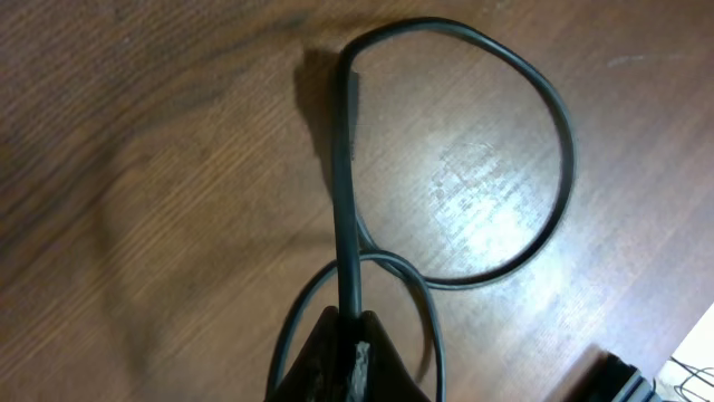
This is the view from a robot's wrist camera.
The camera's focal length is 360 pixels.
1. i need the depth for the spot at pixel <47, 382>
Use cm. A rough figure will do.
16 cm
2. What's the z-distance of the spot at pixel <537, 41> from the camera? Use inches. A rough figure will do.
8 in
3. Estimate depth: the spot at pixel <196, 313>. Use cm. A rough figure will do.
18 cm
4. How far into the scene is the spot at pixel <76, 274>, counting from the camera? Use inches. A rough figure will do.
6 in
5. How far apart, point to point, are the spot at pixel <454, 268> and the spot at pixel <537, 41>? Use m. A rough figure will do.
0.14 m
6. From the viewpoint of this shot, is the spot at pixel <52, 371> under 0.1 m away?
No
